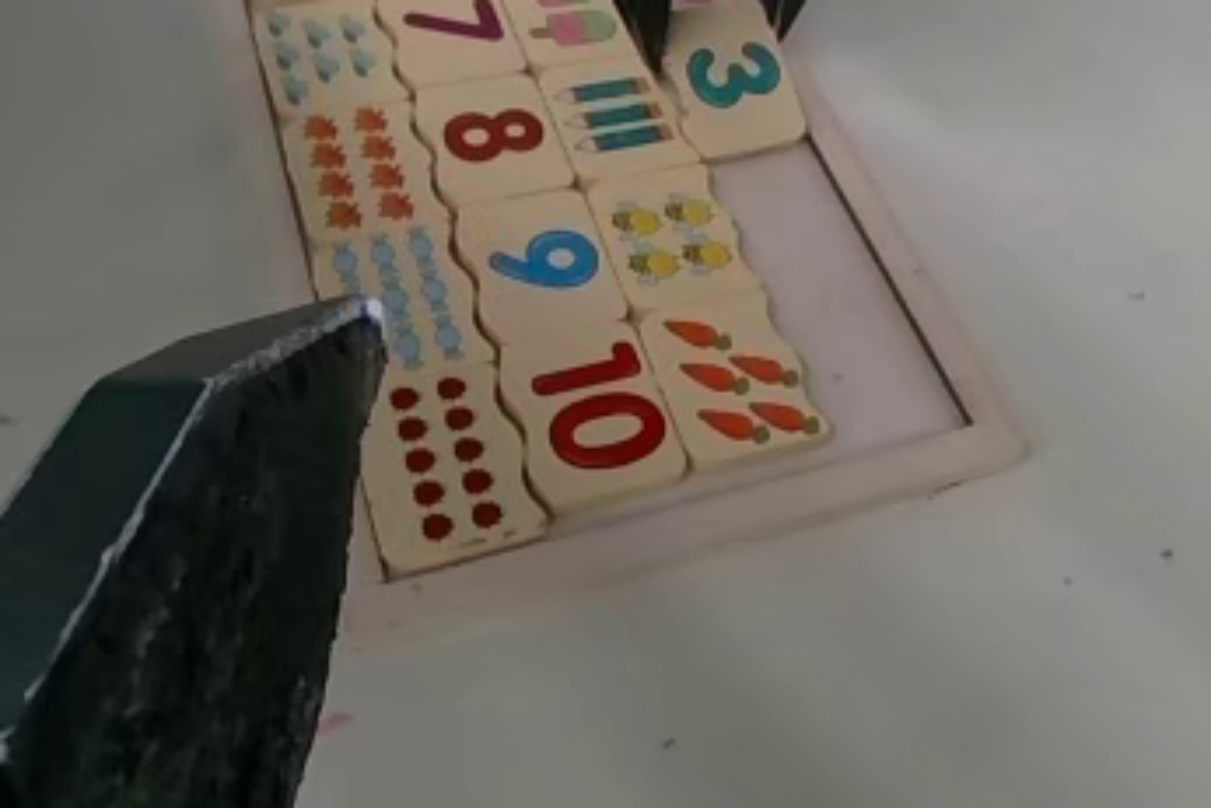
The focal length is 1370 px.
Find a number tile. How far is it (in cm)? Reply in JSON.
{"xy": [579, 386], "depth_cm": 25.4}
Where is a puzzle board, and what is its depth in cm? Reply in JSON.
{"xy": [673, 341], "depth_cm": 26.4}
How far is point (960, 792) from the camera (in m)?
0.217
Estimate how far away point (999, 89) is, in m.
0.330
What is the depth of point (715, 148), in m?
0.300
